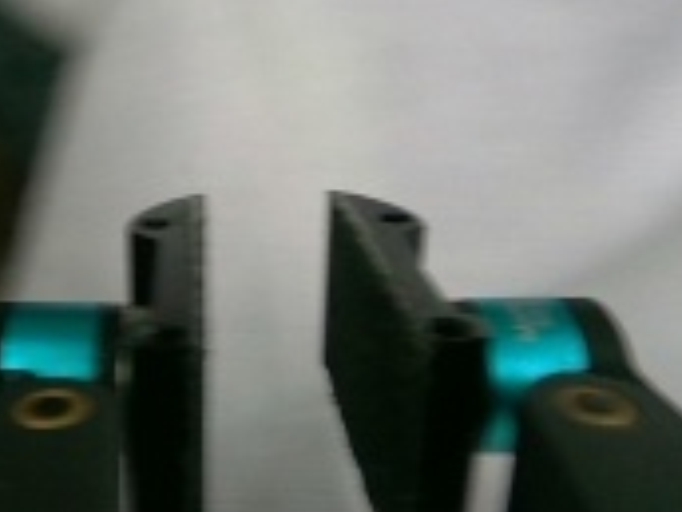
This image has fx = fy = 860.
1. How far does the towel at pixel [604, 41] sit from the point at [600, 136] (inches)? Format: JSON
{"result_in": 1.0}
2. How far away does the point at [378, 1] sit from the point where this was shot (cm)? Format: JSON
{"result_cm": 20.8}
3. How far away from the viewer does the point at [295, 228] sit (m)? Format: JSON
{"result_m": 0.176}
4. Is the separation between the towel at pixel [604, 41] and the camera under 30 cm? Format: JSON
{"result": true}
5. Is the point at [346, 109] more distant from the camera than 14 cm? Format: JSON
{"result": true}
